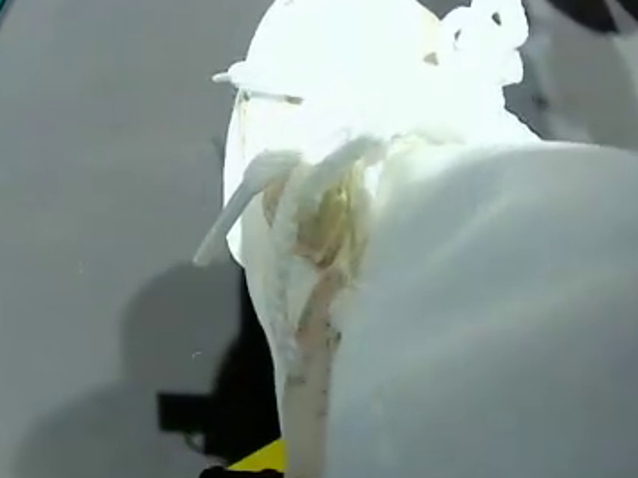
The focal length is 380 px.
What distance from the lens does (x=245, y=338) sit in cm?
14.5

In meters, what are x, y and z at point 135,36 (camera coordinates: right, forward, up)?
(-0.097, 0.167, 0.112)

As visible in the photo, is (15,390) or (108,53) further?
(108,53)

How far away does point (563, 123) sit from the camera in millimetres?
179

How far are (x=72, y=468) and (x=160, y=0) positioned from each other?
247 millimetres

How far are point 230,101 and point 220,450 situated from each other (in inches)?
5.96

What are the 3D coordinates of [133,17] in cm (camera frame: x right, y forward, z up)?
(-10.3, 17.0, 12.9)

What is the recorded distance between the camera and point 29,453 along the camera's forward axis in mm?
124

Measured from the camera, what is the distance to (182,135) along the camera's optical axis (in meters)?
0.16

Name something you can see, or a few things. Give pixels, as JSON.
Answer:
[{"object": "white shoe", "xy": [363, 61]}]

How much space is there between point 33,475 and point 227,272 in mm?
149

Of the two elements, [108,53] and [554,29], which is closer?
[108,53]

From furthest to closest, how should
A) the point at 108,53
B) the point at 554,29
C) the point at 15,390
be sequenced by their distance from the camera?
the point at 554,29
the point at 108,53
the point at 15,390

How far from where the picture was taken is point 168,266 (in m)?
0.15

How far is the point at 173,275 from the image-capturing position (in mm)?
147

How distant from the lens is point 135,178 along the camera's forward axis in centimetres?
15.3

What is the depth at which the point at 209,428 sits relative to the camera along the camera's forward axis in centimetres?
13.7
